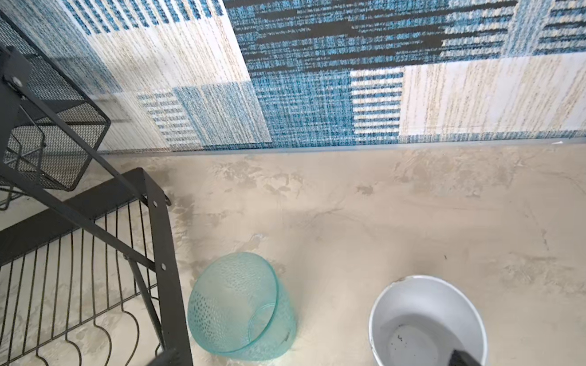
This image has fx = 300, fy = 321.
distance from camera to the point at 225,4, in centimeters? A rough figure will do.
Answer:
37 centimeters.
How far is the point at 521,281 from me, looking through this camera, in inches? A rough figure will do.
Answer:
12 inches.
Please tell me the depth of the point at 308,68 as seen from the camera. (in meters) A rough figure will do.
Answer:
0.42 meters.
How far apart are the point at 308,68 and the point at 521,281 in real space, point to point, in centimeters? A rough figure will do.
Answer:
35 centimeters.
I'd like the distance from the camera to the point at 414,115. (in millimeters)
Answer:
438 millimeters.
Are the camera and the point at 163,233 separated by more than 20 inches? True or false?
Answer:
False.
